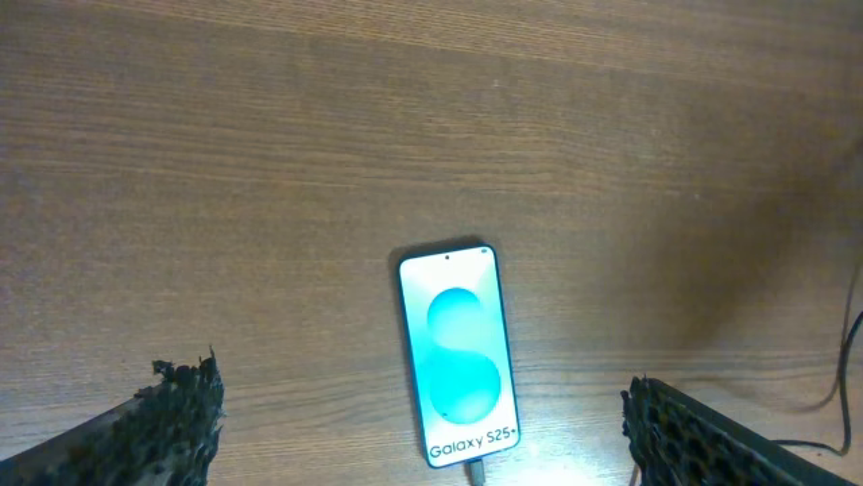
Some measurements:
The straight-line distance between the gripper tips and the phone located at (448, 281) is 22.4 centimeters.
